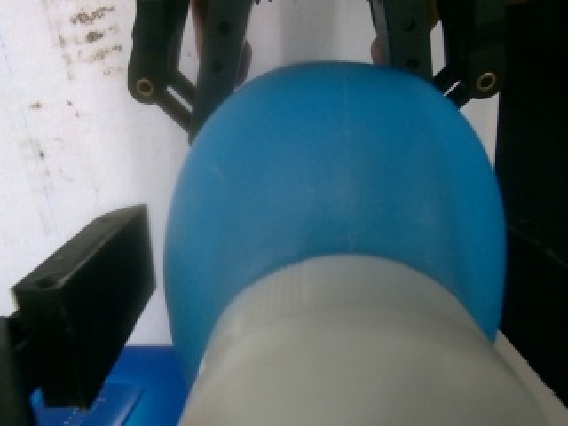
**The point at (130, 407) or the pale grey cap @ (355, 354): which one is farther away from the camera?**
point at (130, 407)

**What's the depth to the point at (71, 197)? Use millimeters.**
262

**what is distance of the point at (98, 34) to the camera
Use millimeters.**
229

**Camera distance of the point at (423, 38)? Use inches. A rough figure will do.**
4

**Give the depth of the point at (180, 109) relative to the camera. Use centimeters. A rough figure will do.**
12

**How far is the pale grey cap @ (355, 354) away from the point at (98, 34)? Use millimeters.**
255

